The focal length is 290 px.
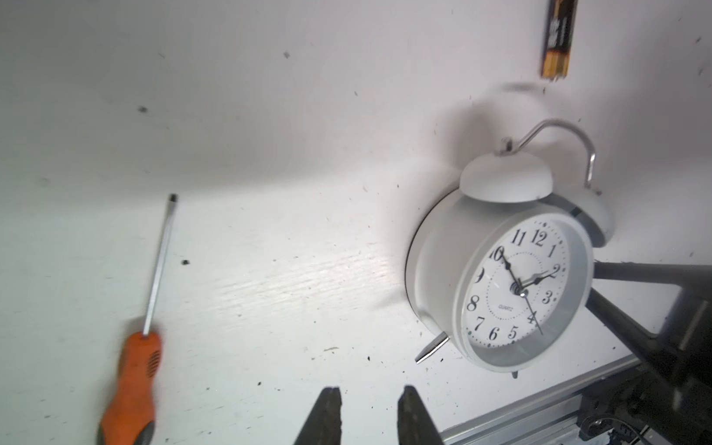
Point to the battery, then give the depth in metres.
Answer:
(558, 31), 0.181 metres

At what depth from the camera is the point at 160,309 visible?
0.168 metres

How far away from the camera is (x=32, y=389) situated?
0.161 m

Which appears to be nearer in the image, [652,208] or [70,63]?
[70,63]

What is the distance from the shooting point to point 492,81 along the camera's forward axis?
0.614 ft

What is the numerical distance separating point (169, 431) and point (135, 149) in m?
0.162

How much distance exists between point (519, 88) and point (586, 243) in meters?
0.103

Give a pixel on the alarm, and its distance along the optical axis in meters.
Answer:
(501, 285), 0.192 meters

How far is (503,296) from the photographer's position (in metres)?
0.194

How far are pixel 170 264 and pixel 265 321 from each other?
0.062 meters

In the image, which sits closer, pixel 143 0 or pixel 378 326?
pixel 143 0

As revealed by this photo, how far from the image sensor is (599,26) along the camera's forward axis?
19.9 centimetres

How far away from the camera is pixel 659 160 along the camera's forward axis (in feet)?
0.820

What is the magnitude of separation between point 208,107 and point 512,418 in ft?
1.185

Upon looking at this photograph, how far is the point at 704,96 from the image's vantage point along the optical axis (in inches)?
9.67

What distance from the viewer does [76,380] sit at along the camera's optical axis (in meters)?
0.166

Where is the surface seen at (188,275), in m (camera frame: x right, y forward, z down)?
(-0.092, 0.167, 0.028)

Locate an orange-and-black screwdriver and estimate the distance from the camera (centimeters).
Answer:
[131,402], 16.0 centimeters

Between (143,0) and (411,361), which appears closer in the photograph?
(143,0)

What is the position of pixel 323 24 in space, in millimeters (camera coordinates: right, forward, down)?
(-16, 155, -94)
